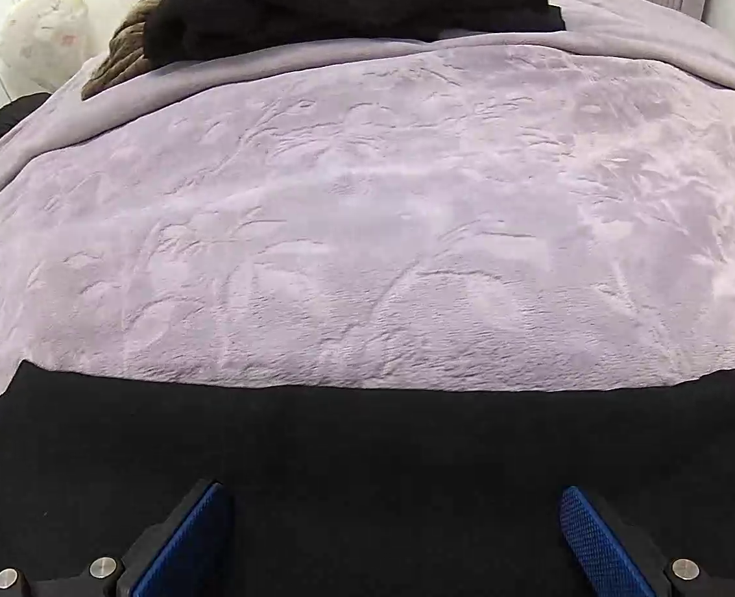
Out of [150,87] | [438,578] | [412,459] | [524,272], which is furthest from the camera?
[150,87]

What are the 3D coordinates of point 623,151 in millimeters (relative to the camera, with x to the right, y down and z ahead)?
(166, -107, 216)

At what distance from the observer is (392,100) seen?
10.27 inches

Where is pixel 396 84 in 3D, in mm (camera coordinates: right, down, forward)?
(19, -163, 270)

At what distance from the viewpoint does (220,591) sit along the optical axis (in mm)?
87

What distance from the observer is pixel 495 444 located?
0.110 meters

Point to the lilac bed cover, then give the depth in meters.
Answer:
(392, 215), 0.178 meters

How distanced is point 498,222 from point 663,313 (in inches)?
3.20

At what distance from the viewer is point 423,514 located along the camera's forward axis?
0.327 feet

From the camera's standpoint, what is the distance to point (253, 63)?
0.337m

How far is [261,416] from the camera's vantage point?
12.3 centimetres

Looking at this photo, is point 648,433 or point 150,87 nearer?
point 648,433

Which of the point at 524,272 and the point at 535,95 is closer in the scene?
the point at 524,272

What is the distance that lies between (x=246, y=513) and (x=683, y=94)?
485 millimetres

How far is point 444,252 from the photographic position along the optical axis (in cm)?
15.8

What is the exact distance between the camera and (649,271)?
0.144 meters

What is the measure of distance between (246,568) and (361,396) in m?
0.065

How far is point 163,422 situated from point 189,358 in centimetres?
2.6
